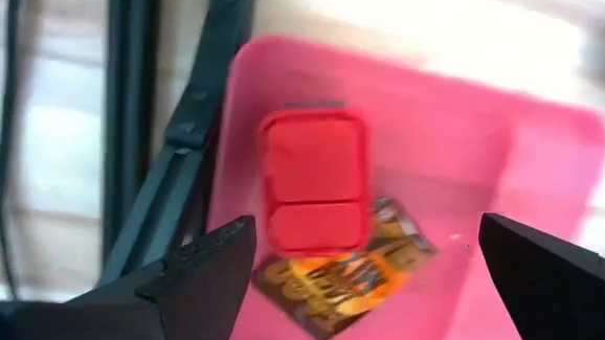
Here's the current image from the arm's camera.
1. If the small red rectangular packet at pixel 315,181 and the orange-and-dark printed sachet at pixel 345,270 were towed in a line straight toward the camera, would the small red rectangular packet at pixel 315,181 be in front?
Yes.
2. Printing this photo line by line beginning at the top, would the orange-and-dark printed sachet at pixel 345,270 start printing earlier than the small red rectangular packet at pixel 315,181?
No.
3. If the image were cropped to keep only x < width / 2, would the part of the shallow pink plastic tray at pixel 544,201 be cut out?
Yes.
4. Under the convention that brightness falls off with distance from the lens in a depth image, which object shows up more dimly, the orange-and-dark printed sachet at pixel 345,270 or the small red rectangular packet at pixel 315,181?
The orange-and-dark printed sachet.
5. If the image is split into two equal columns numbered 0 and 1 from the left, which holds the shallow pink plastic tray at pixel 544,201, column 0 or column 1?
Column 1.
